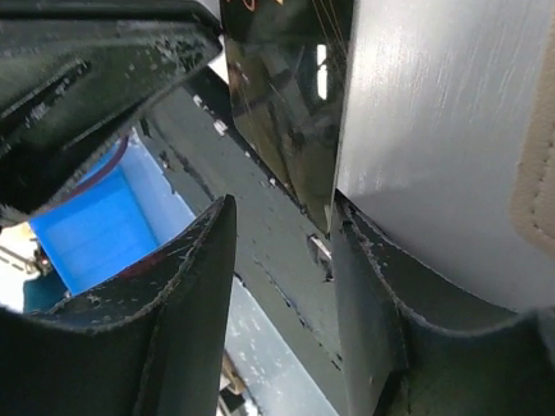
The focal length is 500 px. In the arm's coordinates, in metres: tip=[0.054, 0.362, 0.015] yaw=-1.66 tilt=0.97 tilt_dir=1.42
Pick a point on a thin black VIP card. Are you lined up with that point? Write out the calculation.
Thin black VIP card: at (287, 8)
Spot straight below the gripper: (302, 194)
Error right in the image ≈ -0.007 m
Error up in the image ≈ 0.062 m
Image right, in the arm's axes = (cos(yaw), sin(yaw)) = (cos(-1.66), sin(-1.66)) = (-0.089, -0.996)
Image up, in the arm's axes = (-sin(yaw), cos(yaw)) = (0.996, -0.089)
Move = error right * image right + error up * image up = -0.007 * (-0.089, -0.996) + 0.062 * (0.996, -0.089) = (0.062, 0.001) m
Goal = tip + move = (0.054, 0.362) + (0.062, 0.001) = (0.116, 0.363) m
Length of the move = sqrt(0.062^2 + 0.001^2) = 0.062 m
Lined up (within 0.02 m)? 0.062 >= 0.02, so no
